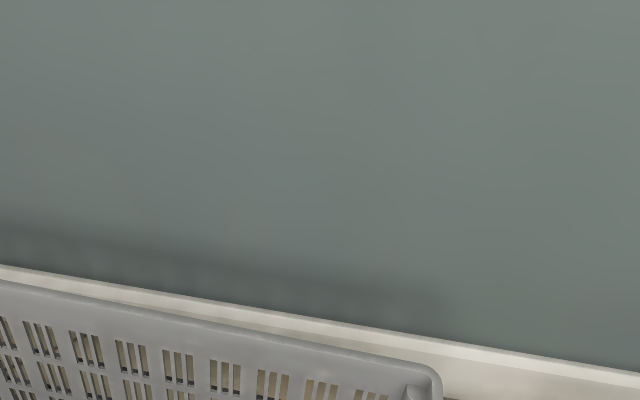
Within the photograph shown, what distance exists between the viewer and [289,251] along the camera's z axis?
1.933ft

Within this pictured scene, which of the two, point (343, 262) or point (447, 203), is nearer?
point (447, 203)

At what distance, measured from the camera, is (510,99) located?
452 mm

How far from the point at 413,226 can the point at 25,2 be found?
17.02 inches

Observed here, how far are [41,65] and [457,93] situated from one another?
1.305 ft

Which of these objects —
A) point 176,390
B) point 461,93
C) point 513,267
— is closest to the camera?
point 461,93

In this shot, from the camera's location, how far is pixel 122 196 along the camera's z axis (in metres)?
0.57

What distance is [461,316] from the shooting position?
61.8 centimetres

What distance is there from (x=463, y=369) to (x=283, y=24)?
0.48m

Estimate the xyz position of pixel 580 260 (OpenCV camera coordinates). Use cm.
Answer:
(28.4, 6.6, 54.7)

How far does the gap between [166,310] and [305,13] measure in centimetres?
42.3

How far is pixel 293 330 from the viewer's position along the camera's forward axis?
649mm

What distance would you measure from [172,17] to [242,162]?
0.15 m

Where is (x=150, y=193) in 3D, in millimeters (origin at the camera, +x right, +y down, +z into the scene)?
(-190, -7, 563)

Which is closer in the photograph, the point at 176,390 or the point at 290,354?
the point at 290,354

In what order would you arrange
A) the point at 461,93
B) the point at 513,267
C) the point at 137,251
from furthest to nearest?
the point at 137,251 → the point at 513,267 → the point at 461,93

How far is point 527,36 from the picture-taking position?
0.42 m

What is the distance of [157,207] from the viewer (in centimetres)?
57.4

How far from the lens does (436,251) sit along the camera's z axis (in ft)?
1.85

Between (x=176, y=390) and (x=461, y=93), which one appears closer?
(x=461, y=93)

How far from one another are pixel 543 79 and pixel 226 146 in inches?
12.03

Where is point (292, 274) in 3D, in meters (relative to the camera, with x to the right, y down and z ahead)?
(-0.033, 0.091, 0.610)

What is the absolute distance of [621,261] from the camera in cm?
54.1
